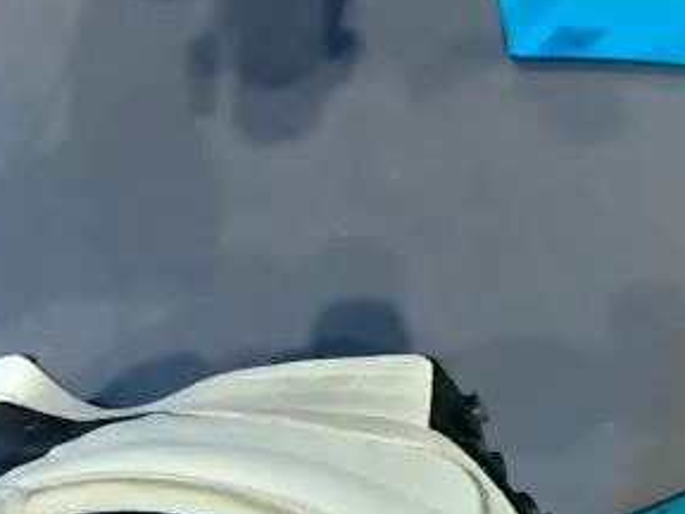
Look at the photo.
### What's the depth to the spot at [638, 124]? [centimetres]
around 36.4 cm

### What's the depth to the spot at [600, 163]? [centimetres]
around 36.3 cm

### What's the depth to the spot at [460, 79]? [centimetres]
around 37.1 cm

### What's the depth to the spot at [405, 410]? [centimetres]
around 11.3 cm

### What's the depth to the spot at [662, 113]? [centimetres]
around 36.5 cm

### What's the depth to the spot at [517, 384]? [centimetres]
around 35.2 cm

